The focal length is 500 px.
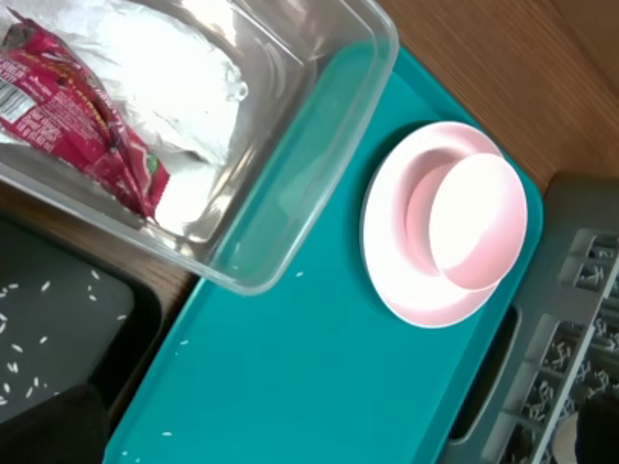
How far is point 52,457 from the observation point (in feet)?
0.265

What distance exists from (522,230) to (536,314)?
0.313 ft

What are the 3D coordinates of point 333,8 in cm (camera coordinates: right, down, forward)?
(1.5, -13.4, 29.7)

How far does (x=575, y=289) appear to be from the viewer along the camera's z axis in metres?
0.462

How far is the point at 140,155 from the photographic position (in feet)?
1.004

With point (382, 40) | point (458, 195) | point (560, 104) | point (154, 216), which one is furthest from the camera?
point (560, 104)

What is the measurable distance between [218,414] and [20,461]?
32.5 cm

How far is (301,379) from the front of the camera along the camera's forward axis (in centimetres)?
41.0

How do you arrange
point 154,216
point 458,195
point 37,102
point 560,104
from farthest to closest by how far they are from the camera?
1. point 560,104
2. point 458,195
3. point 154,216
4. point 37,102

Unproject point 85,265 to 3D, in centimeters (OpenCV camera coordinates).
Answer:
(-14.2, 2.2, 32.6)

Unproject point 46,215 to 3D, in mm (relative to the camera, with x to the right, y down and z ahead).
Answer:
(-161, -10, 314)

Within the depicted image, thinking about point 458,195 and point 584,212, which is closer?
point 458,195

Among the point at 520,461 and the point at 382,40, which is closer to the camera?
the point at 382,40

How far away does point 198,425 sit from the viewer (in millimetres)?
373

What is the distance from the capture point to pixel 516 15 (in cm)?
48.4

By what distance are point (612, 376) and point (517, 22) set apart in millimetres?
459

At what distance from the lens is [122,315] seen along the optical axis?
33.9cm

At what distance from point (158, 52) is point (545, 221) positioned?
422mm

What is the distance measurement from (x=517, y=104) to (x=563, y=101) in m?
0.076

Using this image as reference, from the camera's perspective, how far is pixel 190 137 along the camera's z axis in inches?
12.76

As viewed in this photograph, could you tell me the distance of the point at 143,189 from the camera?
0.310 metres

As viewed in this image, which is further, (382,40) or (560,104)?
(560,104)

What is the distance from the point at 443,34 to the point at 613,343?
43.9cm
